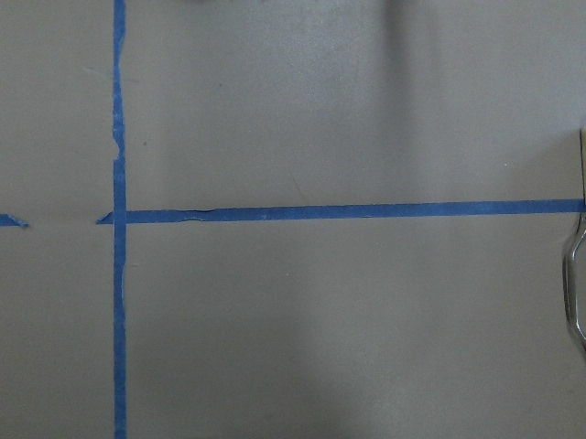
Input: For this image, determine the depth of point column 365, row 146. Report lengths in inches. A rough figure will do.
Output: About 13 in.
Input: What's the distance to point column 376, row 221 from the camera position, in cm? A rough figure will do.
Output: It's 32 cm away.
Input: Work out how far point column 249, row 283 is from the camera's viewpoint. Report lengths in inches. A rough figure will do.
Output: Depth: 13 in.
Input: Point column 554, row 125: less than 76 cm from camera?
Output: yes
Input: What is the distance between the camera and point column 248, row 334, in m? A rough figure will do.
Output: Around 0.33 m.
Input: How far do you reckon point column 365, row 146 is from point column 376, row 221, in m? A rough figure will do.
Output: Close to 0.06 m.
